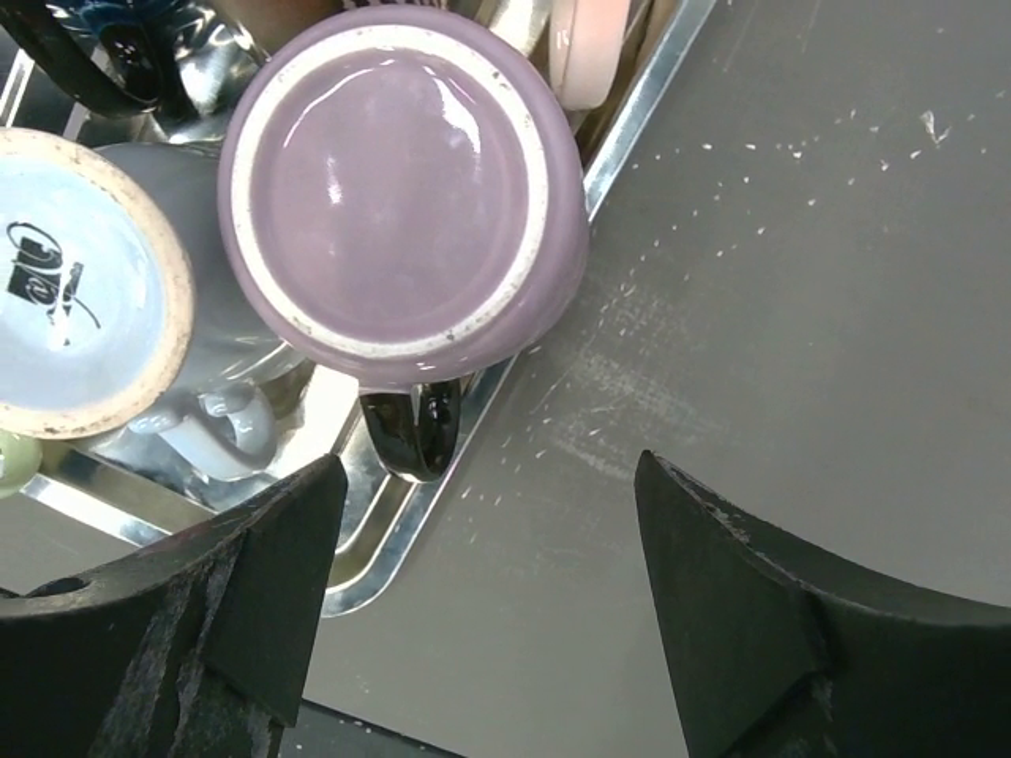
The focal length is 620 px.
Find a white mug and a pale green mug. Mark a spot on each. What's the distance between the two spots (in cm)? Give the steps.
White mug: pixel (131, 327), depth ≈ 13.6 cm
Pale green mug: pixel (19, 450), depth ≈ 21.6 cm
Offset across the image ≈ 9.6 cm
Depth offset = 21.6 - 13.6 = 8.0 cm
Total distance = √(offset across the image² + depth offset²) = √(9.6² + 8.0²) = 12.5 cm
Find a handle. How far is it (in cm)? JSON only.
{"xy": [416, 441], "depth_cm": 16.8}
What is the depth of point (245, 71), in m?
0.210
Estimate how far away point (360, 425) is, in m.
0.237
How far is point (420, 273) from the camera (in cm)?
13.5
